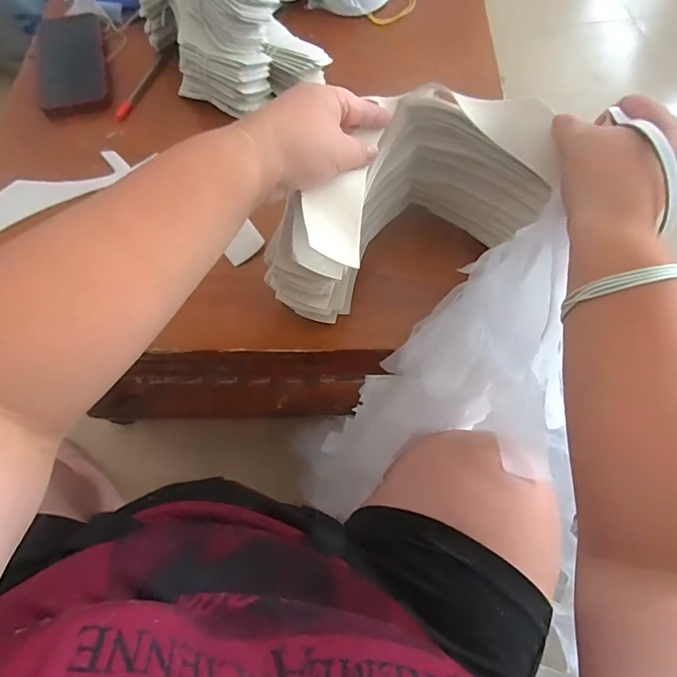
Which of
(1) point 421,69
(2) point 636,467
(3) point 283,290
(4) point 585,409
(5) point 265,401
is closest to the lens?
(2) point 636,467

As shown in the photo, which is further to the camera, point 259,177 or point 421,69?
point 421,69

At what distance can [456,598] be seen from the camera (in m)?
0.363

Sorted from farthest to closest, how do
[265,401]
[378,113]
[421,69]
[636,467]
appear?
[265,401]
[421,69]
[378,113]
[636,467]

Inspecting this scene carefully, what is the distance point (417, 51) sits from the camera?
0.574m

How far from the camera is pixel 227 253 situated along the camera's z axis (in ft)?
1.494

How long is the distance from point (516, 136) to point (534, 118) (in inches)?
0.72

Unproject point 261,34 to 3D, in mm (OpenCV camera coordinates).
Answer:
(-83, -329, 465)

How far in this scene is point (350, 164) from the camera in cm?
31.0

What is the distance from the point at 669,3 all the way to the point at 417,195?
1.822 meters

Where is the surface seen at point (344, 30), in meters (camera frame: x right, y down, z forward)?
(0.008, -0.420, 0.583)

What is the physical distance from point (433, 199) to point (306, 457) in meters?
0.525

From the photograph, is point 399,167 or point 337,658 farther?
point 399,167

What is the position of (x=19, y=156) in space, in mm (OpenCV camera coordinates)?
(-377, -216, 523)

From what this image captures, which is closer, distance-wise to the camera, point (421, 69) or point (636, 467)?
point (636, 467)

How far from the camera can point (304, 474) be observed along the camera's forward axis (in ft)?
2.624

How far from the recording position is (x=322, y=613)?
254 mm

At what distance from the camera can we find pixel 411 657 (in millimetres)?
233

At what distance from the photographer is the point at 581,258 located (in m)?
0.301

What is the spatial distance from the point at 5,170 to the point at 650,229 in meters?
0.650

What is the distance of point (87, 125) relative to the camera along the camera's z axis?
528 mm

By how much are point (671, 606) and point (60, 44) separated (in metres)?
0.790

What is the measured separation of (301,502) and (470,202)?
0.566 meters
